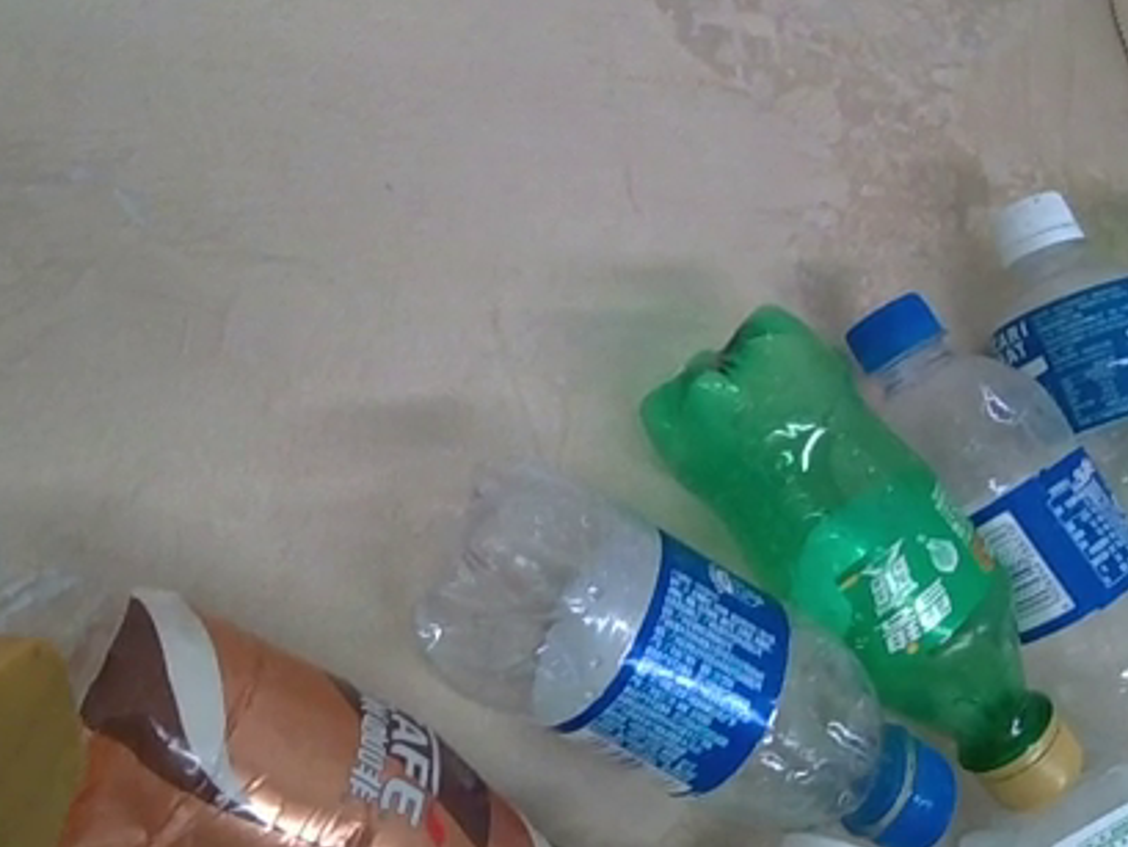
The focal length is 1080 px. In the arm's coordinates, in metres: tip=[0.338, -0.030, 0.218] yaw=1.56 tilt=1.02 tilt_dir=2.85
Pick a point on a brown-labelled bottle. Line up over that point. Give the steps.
Brown-labelled bottle: pixel (282, 809)
Going straight down, the gripper lands at: (298, 775)
Error right in the image ≈ -0.002 m
Error up in the image ≈ -0.006 m
Image right, in the arm's axes = (cos(yaw), sin(yaw)) = (cos(1.56), sin(1.56)) = (0.011, 1.000)
Image up, in the arm's axes = (-sin(yaw), cos(yaw)) = (-1.000, 0.011)
Move = error right × image right + error up × image up = -0.002 × (0.011, 1.000) + (-0.006) × (-1.000, 0.011) = (0.006, -0.002) m
New position = tip + move = (0.338, -0.030) + (0.006, -0.002) = (0.344, -0.032) m
Distance to move = √(0.006² + (-0.002)²) = 0.006 m
Lined up before moving (within 0.02 m)? 0.006 < 0.02, so yes
